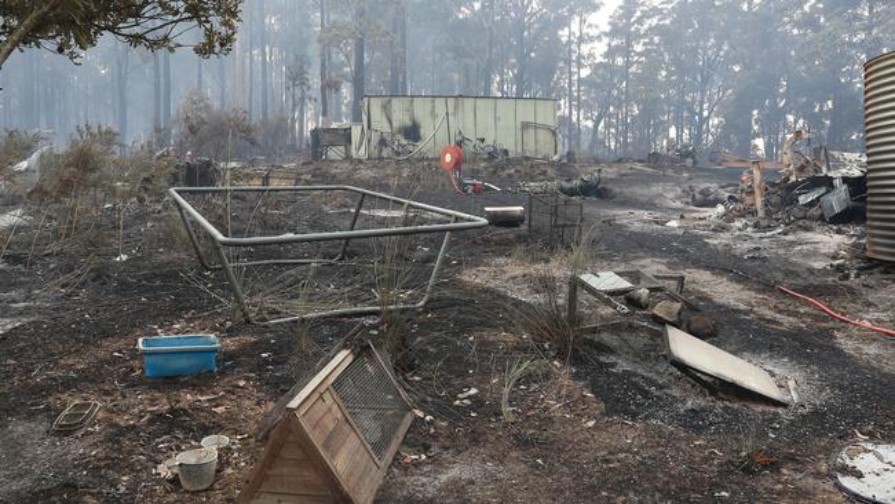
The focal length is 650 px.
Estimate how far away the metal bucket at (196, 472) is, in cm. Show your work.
Endpoints: (196, 448), (196, 491)
Physical size ≈ 18.4 cm
Size in the image = 491 − 448 = 43 px
Depth = focal length × physical size ÷ size in the image = 650 × 18.4 ÷ 43 = 278.1 cm
